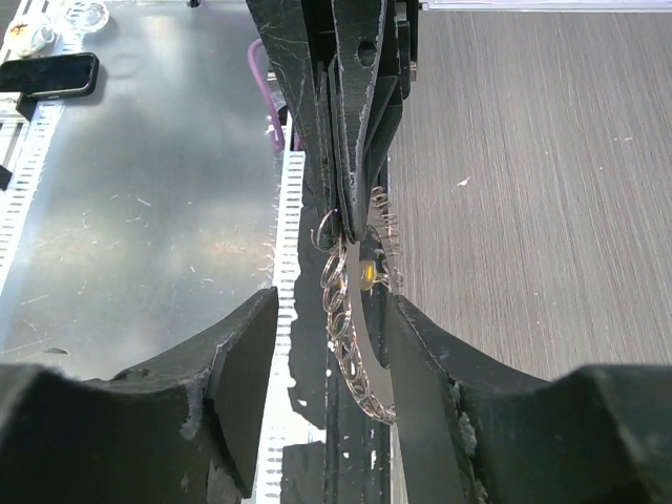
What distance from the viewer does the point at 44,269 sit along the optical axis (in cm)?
50.8

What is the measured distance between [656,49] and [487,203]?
0.386 metres

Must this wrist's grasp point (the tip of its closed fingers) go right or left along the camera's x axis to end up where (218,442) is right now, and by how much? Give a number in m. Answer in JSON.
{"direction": "left", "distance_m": 0.020}

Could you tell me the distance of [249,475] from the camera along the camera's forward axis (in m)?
0.107

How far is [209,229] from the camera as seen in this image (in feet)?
1.714

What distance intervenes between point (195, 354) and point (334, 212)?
11.1 centimetres

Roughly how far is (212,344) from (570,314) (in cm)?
48.9

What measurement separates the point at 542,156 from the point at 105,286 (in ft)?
1.928

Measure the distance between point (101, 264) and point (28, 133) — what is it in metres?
0.248

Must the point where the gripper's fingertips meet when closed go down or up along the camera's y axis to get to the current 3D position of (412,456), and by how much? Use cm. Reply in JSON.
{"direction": "down", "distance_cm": 3.3}

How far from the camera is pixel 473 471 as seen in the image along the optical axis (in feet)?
0.213

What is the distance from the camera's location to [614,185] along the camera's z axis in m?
0.534

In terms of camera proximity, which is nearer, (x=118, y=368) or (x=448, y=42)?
(x=118, y=368)

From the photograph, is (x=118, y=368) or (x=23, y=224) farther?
(x=23, y=224)

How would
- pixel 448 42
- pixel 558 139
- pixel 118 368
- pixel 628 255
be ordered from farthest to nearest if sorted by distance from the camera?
pixel 448 42 → pixel 558 139 → pixel 628 255 → pixel 118 368

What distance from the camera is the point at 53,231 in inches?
20.71

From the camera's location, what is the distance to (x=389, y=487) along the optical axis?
417 mm

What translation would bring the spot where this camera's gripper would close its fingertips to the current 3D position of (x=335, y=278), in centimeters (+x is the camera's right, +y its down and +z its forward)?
(0.2, -0.5, 4.2)

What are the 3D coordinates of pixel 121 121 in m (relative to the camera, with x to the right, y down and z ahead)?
(-0.312, -0.188, 0.587)

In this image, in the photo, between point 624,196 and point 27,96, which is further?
point 27,96

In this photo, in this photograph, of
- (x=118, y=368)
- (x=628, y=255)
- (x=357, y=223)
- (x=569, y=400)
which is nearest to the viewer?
(x=569, y=400)

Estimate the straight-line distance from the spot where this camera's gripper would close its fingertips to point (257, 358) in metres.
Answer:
0.040

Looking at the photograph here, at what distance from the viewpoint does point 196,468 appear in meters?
0.070

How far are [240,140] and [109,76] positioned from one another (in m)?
0.244

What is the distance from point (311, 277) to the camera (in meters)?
0.496

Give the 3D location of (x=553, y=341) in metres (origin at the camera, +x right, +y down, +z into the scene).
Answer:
(0.246, 0.103, 0.465)

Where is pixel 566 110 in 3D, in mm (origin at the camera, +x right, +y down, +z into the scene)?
(325, -200, 579)
